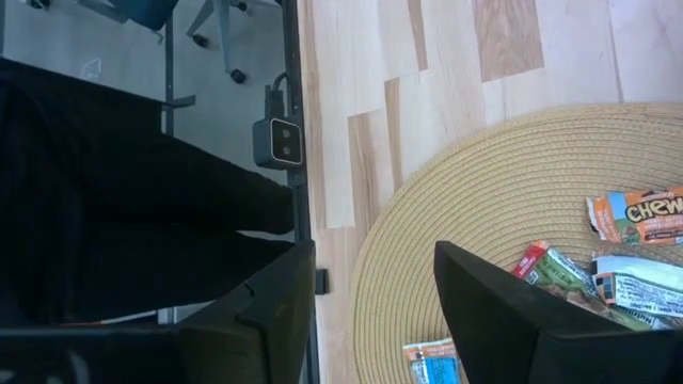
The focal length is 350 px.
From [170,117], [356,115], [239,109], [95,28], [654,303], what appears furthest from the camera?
[95,28]

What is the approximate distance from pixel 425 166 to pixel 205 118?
5.464 feet

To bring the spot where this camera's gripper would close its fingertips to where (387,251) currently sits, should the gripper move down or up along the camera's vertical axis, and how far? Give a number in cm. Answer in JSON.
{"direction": "down", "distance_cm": 3.3}

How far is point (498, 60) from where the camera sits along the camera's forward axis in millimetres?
280

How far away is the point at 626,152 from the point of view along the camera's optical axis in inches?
9.11

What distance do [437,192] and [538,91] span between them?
0.11 meters

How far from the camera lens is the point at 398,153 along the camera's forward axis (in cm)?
31.8

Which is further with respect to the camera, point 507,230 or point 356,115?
point 356,115

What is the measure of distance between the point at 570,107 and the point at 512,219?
0.09 meters

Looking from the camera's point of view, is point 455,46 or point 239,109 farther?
point 239,109

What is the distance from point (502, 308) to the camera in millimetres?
69

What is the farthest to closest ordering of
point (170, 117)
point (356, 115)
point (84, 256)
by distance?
point (170, 117) > point (84, 256) > point (356, 115)

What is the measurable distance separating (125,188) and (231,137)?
104.9 cm

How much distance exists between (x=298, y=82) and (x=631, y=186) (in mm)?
312

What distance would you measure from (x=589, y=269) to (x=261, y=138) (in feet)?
0.94

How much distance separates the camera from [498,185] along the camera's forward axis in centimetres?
27.0

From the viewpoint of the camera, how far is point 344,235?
1.120 ft

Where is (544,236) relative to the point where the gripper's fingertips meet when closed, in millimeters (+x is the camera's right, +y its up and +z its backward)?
(137, -12, -142)

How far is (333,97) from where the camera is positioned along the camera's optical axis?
360 millimetres

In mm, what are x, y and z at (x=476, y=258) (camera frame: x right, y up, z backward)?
(35, -17, -90)

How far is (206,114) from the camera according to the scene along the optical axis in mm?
1741

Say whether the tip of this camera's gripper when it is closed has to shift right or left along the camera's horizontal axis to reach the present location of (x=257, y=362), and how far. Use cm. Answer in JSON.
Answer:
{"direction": "left", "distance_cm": 2.4}

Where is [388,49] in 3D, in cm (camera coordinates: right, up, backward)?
(4.5, 13.9, -33.1)

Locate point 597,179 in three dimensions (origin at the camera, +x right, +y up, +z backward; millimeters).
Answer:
(177, 10, -238)

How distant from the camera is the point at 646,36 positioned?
23.3 cm

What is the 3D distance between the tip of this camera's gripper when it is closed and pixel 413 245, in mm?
201
